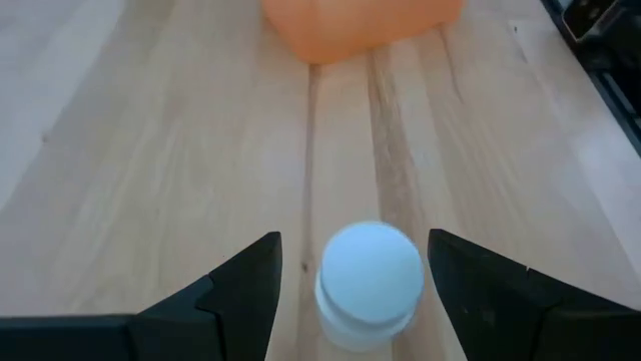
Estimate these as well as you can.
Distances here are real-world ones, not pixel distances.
Measure point <1, 245> to point <563, 171>, straight line.
348 mm
Determine the additional camera distance of point <37, 145> over point <1, 245>.
37 mm
Depth to point <55, 287>, please.
172 mm
Which is the more distant of point <505, 199> and point <48, 85>?
Point <48, 85>
Can you tell if point <563, 171> is closer to the camera than point <317, 321>? Write 1 for yes and 0 for no.
0
Distance of point <55, 287> relative to point <37, 145>?
109 mm
Estimate the real-world distance between point <317, 321> and point <48, 85>.
273 mm
